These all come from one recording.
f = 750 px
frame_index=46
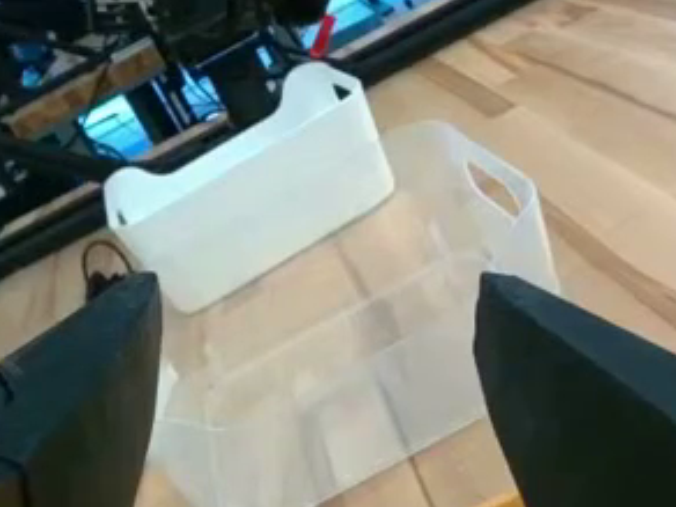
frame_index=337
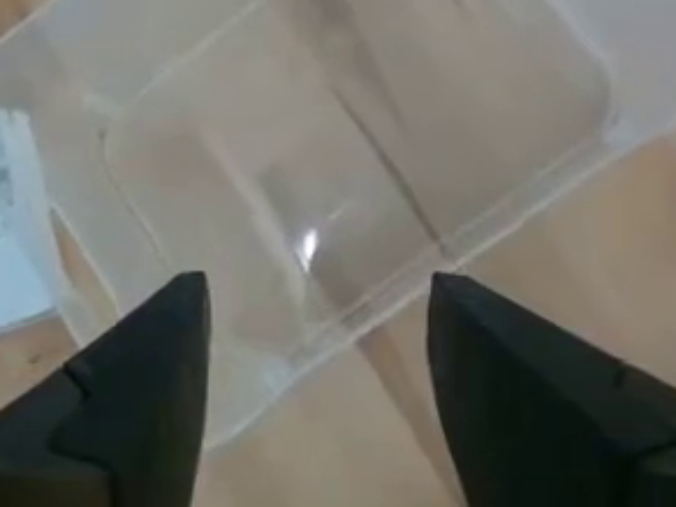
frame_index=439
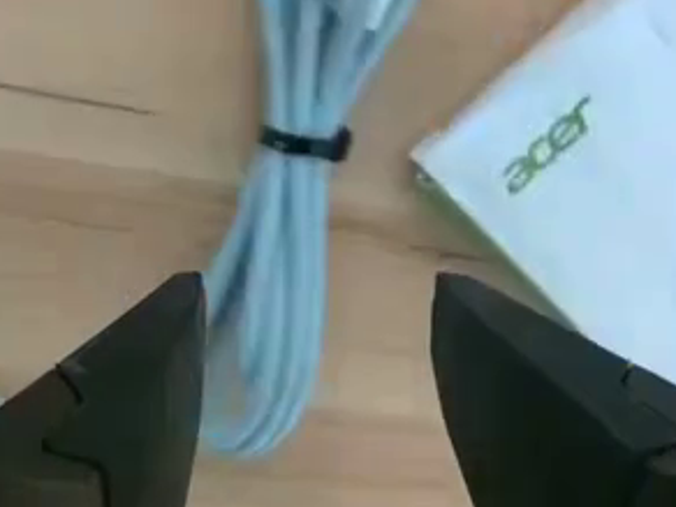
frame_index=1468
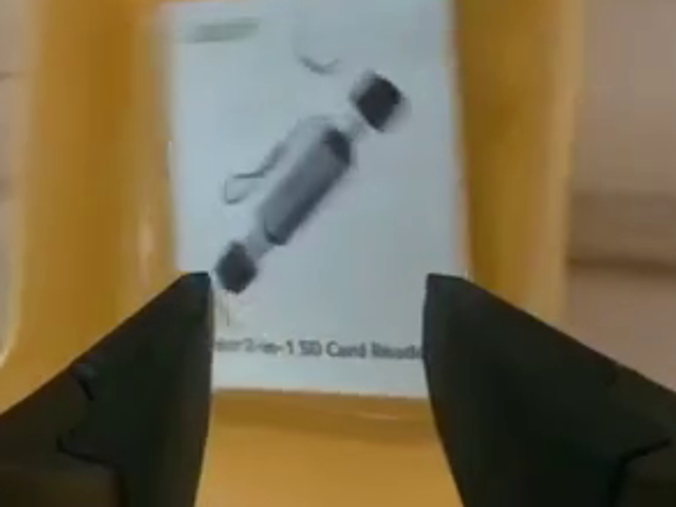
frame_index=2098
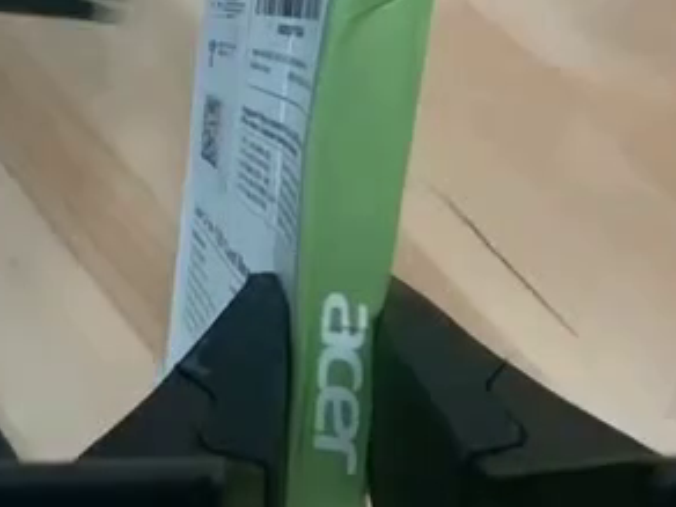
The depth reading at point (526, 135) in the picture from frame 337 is 27.6 centimeters.
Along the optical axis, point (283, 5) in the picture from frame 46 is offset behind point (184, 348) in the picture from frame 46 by 10.5 centimeters.
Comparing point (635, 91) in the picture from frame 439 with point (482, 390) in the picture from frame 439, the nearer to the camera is point (482, 390) in the picture from frame 439.
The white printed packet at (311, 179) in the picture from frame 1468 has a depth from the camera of 22.6 centimeters.
